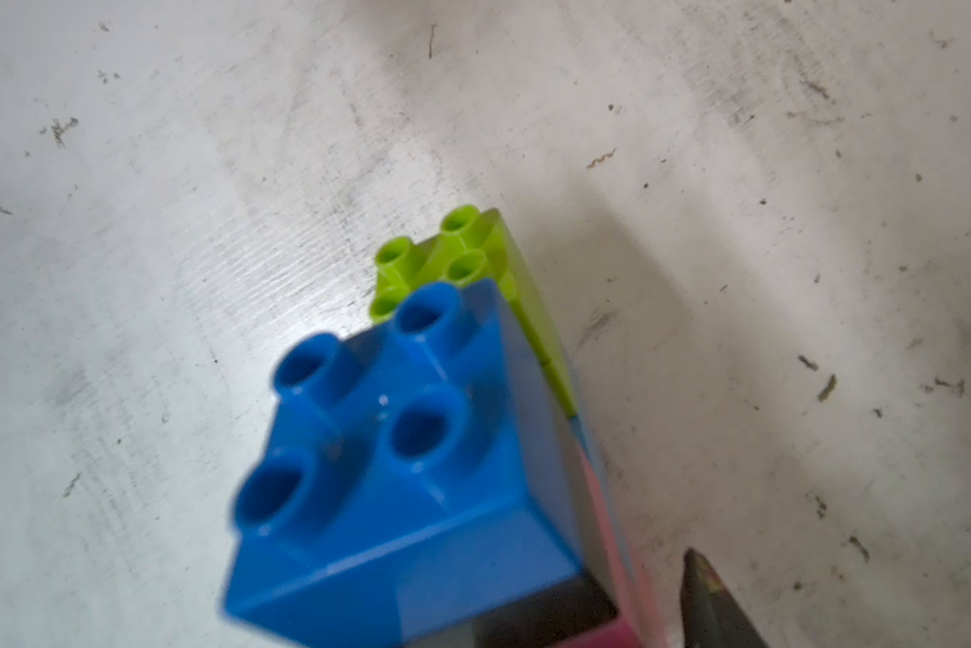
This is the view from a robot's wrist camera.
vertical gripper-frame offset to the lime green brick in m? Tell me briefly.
0.049 m up in the wrist view.
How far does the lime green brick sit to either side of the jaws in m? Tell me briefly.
Maybe 0.033 m left.
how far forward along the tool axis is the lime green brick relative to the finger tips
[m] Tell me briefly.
0.039 m along the approach axis.
